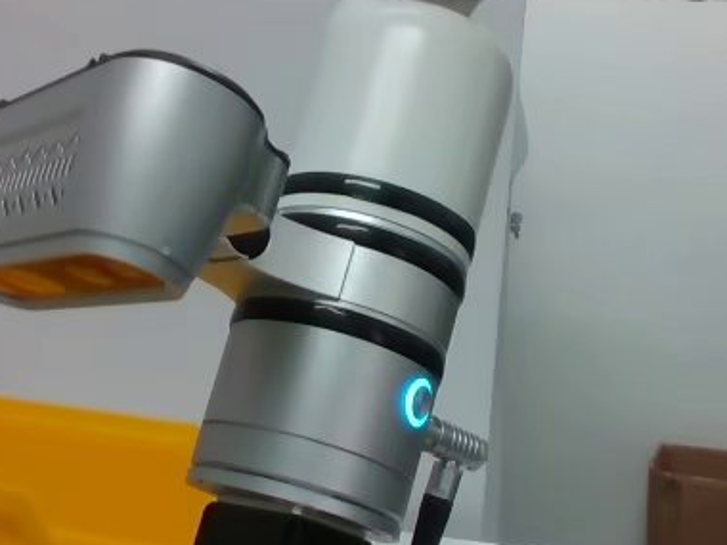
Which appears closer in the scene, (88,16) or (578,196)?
(88,16)

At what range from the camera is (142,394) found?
858 millimetres

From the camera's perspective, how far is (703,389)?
2.69 m

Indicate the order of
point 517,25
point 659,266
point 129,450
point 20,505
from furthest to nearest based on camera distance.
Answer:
point 659,266
point 517,25
point 129,450
point 20,505

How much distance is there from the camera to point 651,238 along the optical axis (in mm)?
2672

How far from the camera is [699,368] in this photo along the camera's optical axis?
105.88 inches

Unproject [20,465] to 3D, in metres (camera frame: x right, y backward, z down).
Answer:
(-0.168, -0.561, 0.095)

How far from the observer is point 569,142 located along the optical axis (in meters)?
2.67

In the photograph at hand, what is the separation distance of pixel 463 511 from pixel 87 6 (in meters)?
0.45

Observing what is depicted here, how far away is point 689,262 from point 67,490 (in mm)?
2290

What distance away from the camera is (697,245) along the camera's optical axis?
2.66 m

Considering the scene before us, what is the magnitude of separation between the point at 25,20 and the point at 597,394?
2086mm

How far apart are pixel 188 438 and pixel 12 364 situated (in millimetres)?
383

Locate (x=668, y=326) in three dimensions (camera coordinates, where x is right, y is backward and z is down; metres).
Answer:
(0.688, -2.689, 0.123)

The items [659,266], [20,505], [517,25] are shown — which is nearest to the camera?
[20,505]

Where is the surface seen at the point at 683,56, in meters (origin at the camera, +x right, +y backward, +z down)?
(0.691, -2.625, -0.466)

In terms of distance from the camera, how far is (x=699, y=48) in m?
2.62

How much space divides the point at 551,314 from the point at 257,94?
196.5 cm

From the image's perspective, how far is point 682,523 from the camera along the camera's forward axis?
2610 millimetres

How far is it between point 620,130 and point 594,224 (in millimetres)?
213

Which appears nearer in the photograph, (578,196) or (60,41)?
(60,41)

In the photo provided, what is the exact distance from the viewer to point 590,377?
2720 mm
